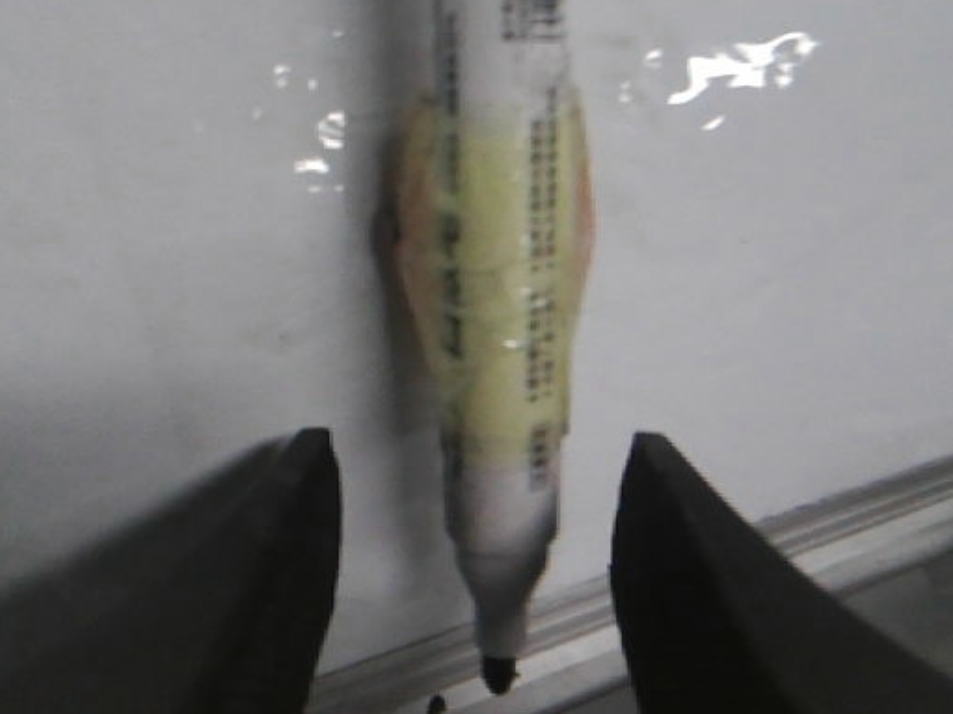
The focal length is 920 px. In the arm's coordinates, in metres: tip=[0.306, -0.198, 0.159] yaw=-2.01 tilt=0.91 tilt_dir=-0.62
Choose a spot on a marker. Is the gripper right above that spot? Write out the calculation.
Marker: pixel (496, 311)
Going straight down, the gripper lands at: (452, 526)
Gap right in the image ~ 0.000 m
Gap up in the image ~ 0.024 m
Image right, in the arm's axes = (cos(yaw), sin(yaw)) = (cos(-2.01), sin(-2.01)) = (-0.425, -0.905)
Image up, in the arm's axes = (-sin(yaw), cos(yaw)) = (0.905, -0.425)
Move = gap right * image right + gap up * image up = 0.000 * (-0.425, -0.905) + 0.024 * (0.905, -0.425) = (0.022, -0.010) m
Target = tip + move = (0.306, -0.198) + (0.022, -0.010) = (0.328, -0.208) m
Length of the move = sqrt(0.022**2 + (-0.010)**2) = 0.024 m
Lined up (within 0.02 m)? 0.024 >= 0.02, so no
